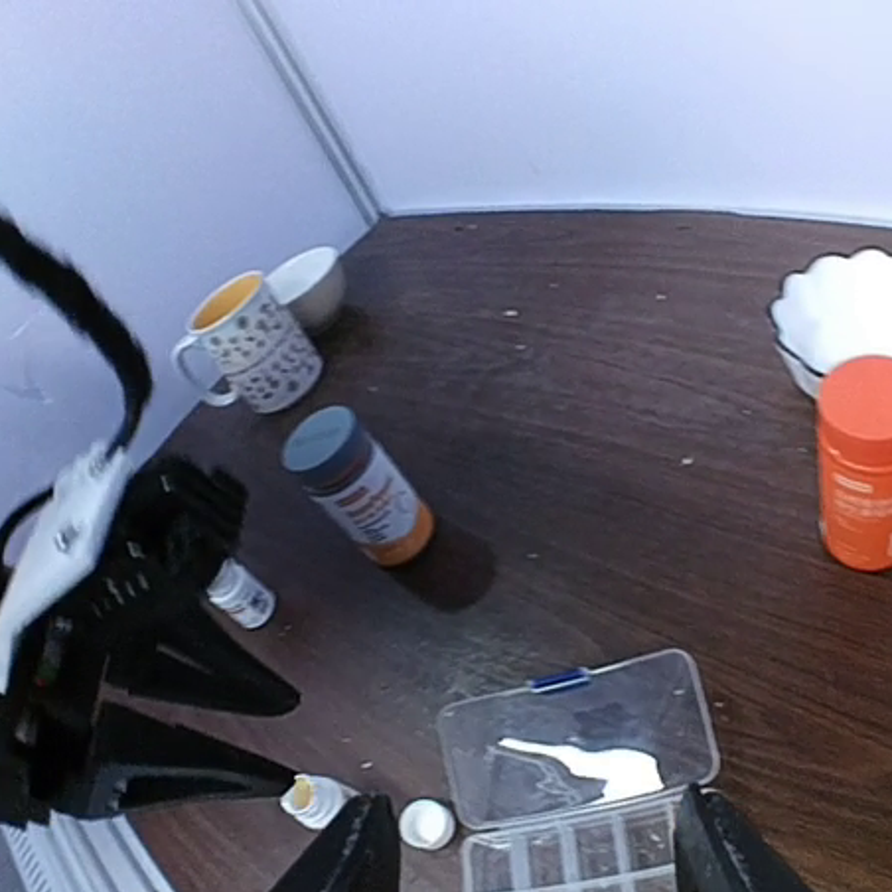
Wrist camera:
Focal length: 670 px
[request] If the orange bottle at pixel x=877, y=405 had to be moved to sit on the centre marker, should it go left or right?
[reply] Left
[request] Suppose the gripper grabbed at its current spot and missed the orange bottle at pixel x=877, y=405; from the camera's view, was the orange bottle at pixel x=877, y=405 to the left or right of the miss?
[reply] Right
[request] If the left and right halves of the photo were swapped, would the scalloped bowl at pixel x=863, y=304 end up in the left half?
[reply] Yes
